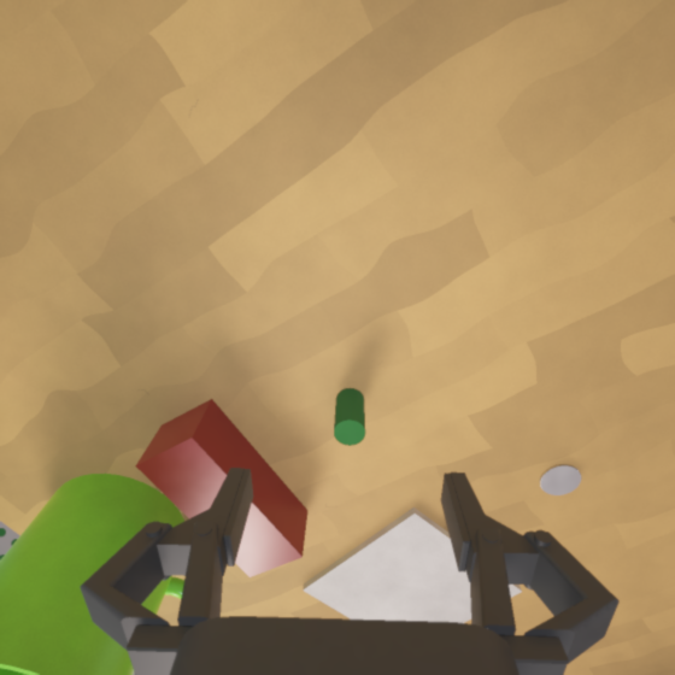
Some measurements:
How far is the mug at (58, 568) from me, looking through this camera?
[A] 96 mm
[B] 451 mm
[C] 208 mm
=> C
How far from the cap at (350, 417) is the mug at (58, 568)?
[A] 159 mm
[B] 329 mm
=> A
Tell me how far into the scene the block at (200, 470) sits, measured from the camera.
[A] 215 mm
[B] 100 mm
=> A
